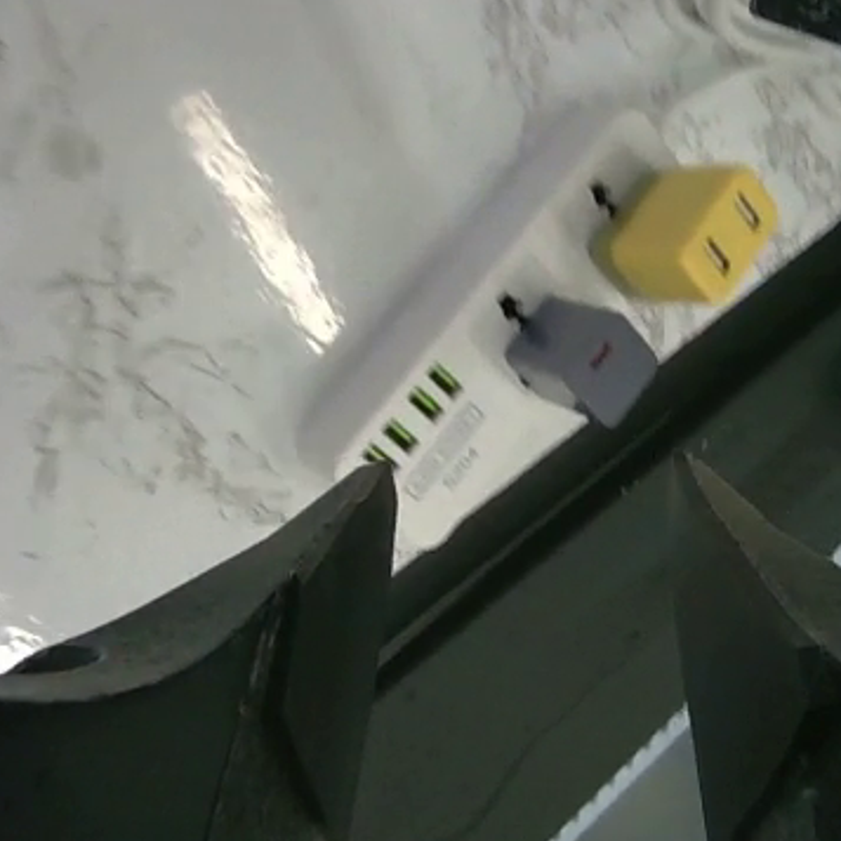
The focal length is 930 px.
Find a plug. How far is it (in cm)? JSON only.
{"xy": [578, 352], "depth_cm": 27.1}
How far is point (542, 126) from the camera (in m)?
0.32
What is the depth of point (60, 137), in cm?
24.1
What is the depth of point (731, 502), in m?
0.12
